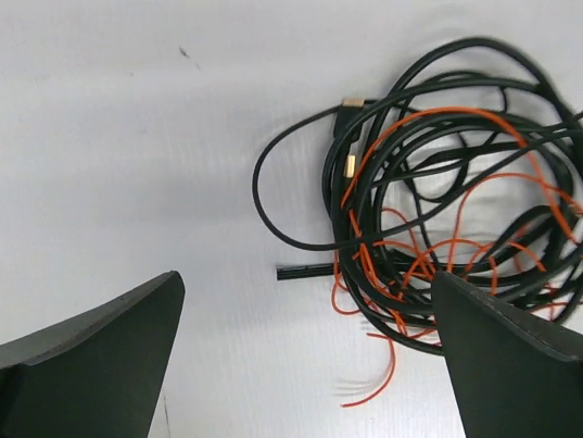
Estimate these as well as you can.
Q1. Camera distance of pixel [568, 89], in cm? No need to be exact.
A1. 24 cm.

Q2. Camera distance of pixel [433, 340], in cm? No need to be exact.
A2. 27 cm.

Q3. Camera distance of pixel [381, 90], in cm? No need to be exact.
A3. 25 cm.

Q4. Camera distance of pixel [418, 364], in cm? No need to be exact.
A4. 27 cm.

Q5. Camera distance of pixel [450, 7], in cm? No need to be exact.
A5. 24 cm.

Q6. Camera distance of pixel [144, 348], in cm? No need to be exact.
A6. 12 cm.

